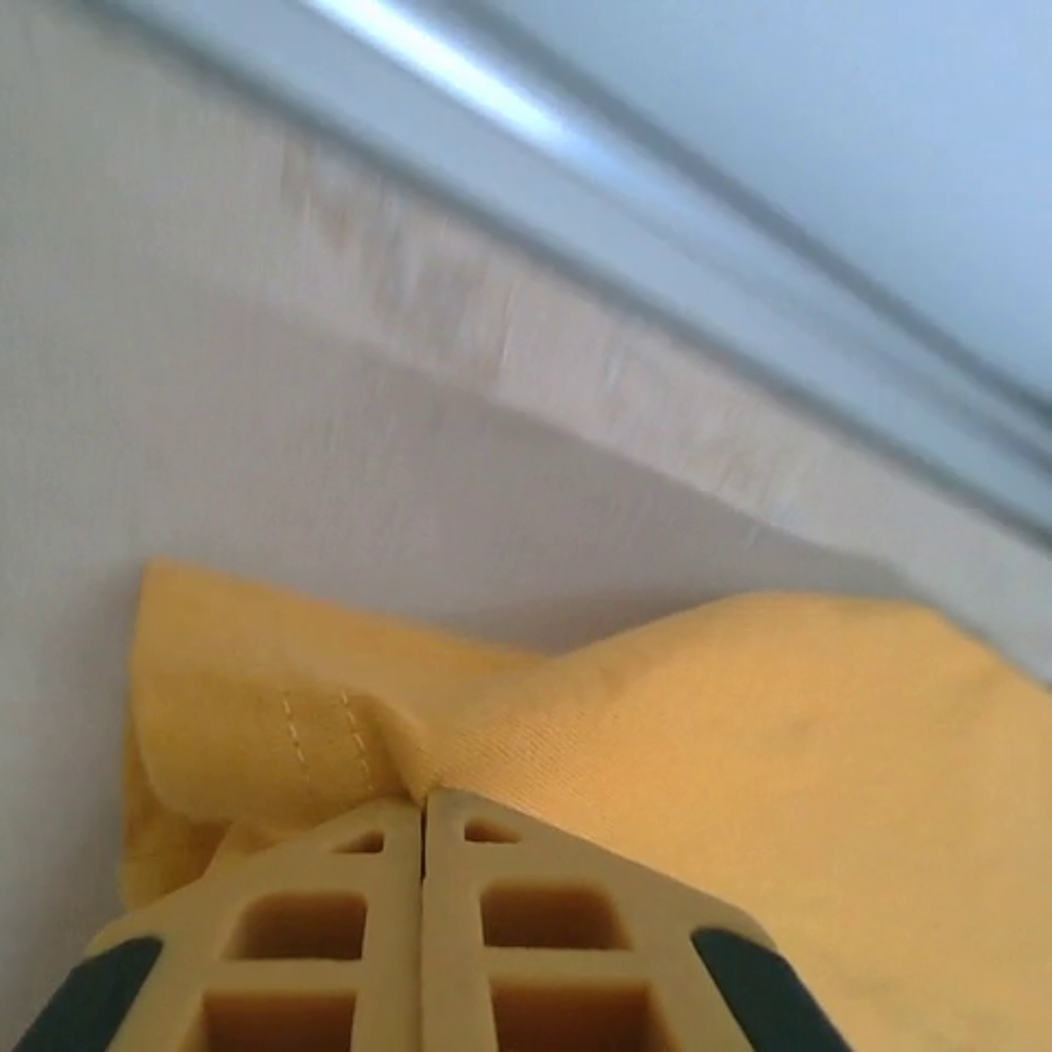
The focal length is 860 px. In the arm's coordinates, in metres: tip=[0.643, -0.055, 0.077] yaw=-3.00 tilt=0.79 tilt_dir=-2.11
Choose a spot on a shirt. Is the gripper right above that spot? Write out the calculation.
Shirt: at (772, 748)
Going straight down, the gripper lands at: (333, 800)
Offset right in the image ~ 0.122 m
Offset up in the image ~ -0.004 m
Image right, in the arm's axes = (cos(yaw), sin(yaw)) = (cos(-3.00), sin(-3.00)) = (-0.990, -0.141)
Image up, in the arm's axes = (-sin(yaw), cos(yaw)) = (0.141, -0.990)
Move = offset right * image right + offset up * image up = 0.122 * (-0.990, -0.141) + (-0.004) * (0.141, -0.990) = (-0.121, -0.013) m
Target = tip + move = (0.643, -0.055) + (-0.121, -0.013) = (0.522, -0.068) m
Length of the move = sqrt((-0.121)**2 + (-0.013)**2) = 0.122 m
Lined up (within 0.02 m)? 0.122 >= 0.02, so no
